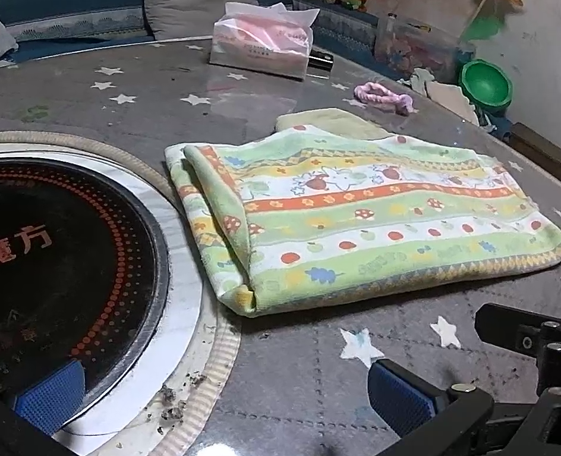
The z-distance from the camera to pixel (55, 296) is 204 millimeters.
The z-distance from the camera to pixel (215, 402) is 175 millimeters.
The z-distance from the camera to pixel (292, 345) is 209 millimeters.
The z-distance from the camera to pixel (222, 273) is 224 millimeters.
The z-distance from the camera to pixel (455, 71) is 1771 millimeters.
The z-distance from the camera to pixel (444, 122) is 542 millimeters.
